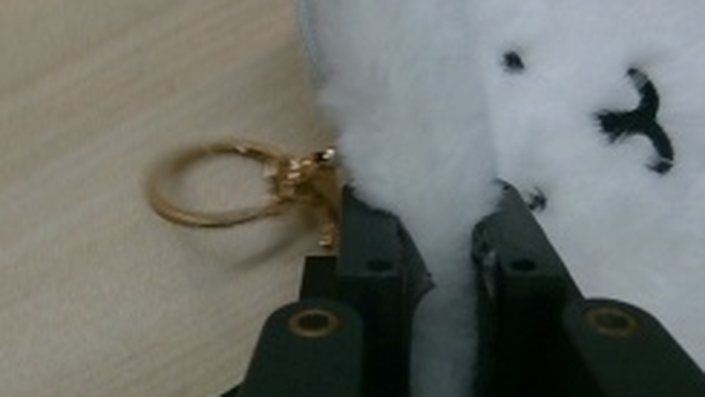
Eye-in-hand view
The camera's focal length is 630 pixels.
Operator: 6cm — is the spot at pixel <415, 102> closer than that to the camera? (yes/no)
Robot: no
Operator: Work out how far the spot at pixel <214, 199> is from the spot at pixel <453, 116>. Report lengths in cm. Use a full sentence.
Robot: Measured point to point, the spot at pixel <214, 199> and the spot at pixel <453, 116> are 6cm apart.
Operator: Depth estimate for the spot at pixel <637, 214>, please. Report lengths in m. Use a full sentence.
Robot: Along the camera's viewing axis, the spot at pixel <637, 214> is 0.12m out.
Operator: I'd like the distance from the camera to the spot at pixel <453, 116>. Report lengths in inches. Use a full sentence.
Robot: The spot at pixel <453, 116> has a depth from the camera of 4in.
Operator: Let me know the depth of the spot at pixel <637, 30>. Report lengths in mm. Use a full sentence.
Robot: In this image, the depth of the spot at pixel <637, 30> is roughly 136mm.
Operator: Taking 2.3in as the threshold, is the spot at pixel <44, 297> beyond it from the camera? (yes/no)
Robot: yes
